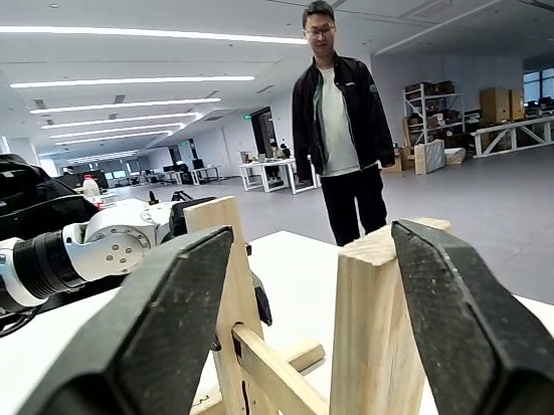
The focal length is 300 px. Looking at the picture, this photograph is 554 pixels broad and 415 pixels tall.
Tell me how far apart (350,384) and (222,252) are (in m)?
0.067

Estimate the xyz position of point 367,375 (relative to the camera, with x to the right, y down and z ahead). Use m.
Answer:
(0.032, 0.059, 0.103)

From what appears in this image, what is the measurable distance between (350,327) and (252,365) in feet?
0.377

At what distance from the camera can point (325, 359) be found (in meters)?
0.359

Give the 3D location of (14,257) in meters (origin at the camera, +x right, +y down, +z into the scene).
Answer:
(-0.238, 0.046, 0.298)

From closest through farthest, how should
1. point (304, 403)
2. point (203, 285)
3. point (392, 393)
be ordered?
point (203, 285)
point (392, 393)
point (304, 403)

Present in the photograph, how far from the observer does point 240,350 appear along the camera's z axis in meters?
0.211

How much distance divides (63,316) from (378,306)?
788 millimetres

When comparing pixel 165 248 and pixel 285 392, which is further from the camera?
pixel 285 392

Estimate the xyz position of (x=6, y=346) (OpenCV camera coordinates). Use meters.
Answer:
(-0.509, 0.263, 0.611)

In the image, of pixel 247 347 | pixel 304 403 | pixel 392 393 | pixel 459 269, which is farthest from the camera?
pixel 247 347

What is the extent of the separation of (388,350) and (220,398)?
0.913 feet

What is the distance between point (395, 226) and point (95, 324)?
82 mm

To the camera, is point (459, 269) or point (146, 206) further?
point (146, 206)

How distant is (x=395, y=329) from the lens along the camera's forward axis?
0.103 meters

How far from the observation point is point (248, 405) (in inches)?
8.68

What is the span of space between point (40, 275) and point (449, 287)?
354 millimetres

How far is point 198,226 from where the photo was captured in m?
0.209

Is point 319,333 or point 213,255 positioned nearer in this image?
point 213,255

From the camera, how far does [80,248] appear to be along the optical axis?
30.1cm

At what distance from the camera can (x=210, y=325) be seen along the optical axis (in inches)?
3.39

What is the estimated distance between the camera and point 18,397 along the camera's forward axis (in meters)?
0.437

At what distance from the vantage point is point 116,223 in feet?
0.988
